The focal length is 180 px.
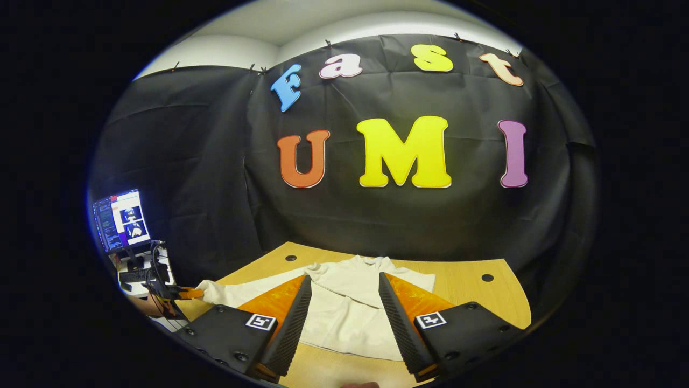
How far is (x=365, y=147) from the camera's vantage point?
0.678 m

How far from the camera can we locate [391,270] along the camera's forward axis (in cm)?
59.8

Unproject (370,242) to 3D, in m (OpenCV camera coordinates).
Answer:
(0.112, 0.221, 0.740)

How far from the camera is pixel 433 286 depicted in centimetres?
46.5

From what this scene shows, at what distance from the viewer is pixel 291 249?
0.834 meters

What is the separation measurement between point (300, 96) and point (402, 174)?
2.347 ft

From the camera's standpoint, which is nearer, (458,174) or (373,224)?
(458,174)

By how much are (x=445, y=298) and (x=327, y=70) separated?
4.042 feet

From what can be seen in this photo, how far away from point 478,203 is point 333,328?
2.255ft

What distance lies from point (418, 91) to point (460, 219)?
2.052 ft

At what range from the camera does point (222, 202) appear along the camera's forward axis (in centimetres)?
82.5

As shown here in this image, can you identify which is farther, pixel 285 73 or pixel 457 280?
pixel 285 73

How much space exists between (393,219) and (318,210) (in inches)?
14.07

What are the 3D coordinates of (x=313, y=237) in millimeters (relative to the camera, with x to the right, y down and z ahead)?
(-165, 228, 862)

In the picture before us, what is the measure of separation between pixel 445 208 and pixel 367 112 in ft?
1.791

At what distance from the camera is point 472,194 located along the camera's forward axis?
0.529 m

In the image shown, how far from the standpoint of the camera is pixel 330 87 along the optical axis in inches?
26.94

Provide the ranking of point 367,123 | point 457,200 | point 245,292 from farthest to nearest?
point 367,123, point 457,200, point 245,292

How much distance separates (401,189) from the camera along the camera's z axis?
646 mm

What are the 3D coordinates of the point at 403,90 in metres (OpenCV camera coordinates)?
(0.253, -0.532, 0.574)

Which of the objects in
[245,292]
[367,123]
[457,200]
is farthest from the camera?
[367,123]

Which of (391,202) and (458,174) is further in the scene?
(391,202)

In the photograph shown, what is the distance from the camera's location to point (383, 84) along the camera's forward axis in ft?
1.965
